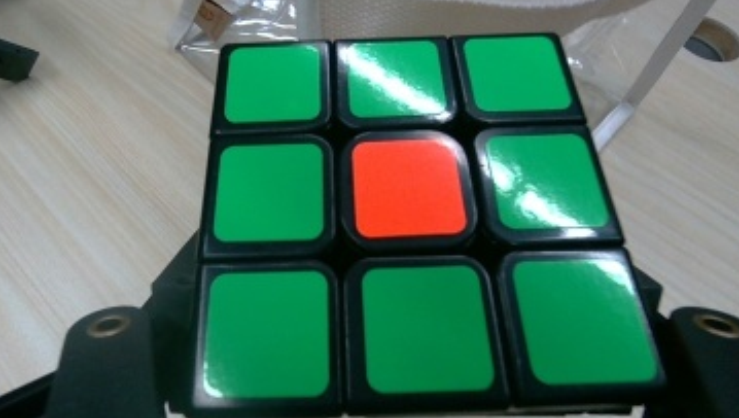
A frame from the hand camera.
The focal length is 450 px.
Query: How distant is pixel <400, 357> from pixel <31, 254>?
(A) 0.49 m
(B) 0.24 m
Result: (B)
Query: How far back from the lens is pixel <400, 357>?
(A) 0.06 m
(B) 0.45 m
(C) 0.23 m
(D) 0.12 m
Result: (A)
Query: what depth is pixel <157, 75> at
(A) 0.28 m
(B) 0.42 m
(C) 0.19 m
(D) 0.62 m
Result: (A)
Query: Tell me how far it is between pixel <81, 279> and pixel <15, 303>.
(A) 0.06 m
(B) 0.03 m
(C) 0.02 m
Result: (B)
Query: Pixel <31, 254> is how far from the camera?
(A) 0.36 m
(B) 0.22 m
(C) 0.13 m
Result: (B)
